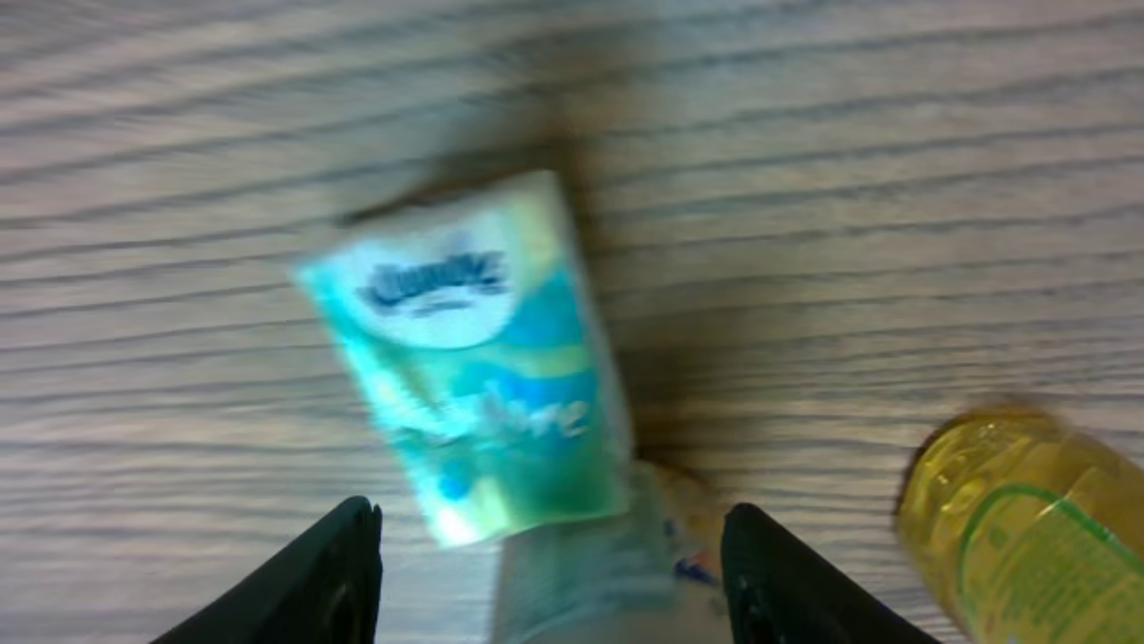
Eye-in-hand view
Query: What would you say the width of the teal packet is? Report lengths in inches.
Result: 2.0 in
Query: the depth at the teal packet? Report lengths in inches.
Result: 4.2 in
